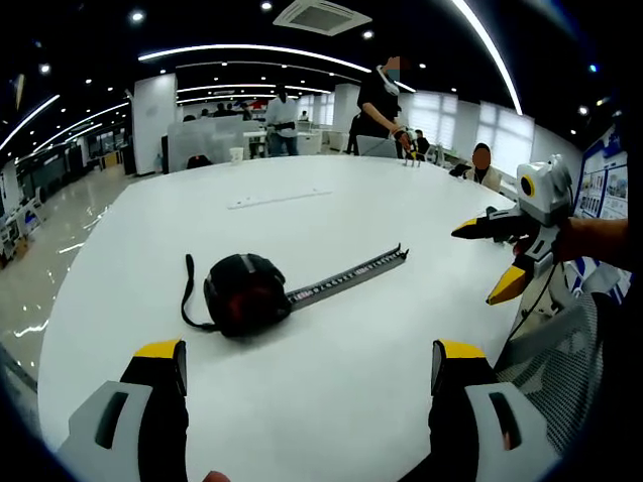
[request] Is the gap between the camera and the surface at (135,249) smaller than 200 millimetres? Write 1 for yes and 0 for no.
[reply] 0
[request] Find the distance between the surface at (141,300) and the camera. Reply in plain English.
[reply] I'd estimate 229 millimetres.
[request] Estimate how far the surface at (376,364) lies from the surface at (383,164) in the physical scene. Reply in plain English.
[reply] Looks like 1240 millimetres.
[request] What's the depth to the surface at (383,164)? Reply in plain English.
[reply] Around 1232 millimetres.
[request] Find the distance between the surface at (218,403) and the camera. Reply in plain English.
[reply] Maybe 146 millimetres.
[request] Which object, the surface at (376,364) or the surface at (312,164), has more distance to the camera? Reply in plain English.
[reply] The more distant is the surface at (312,164).
